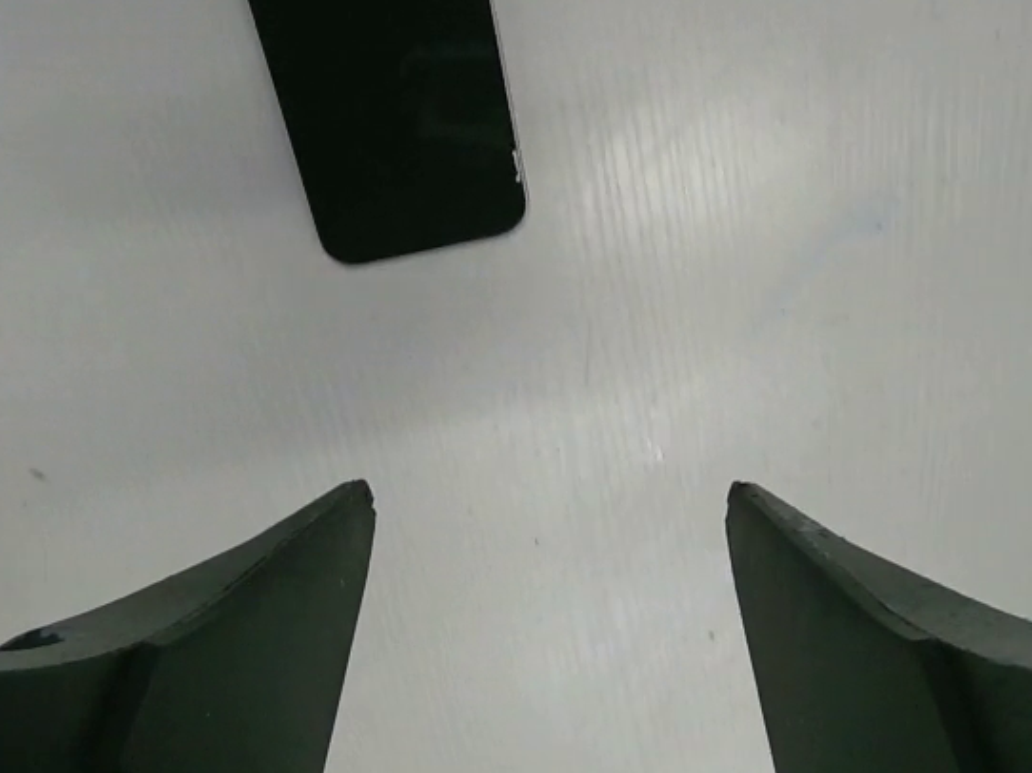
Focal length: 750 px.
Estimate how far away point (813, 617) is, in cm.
10.0
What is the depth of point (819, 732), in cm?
9.8
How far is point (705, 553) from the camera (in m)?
0.310
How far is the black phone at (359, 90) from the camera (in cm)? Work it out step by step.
Real span ~ 6.8 cm
Edges: (280, 106), (500, 62)
Apparent span = sqrt((500 - 280)**2 + (106 - 62)**2) = 224 px
Distance from the camera = focal length * real span / apparent span = 750 * 6.8 / 224 = 22.8 cm
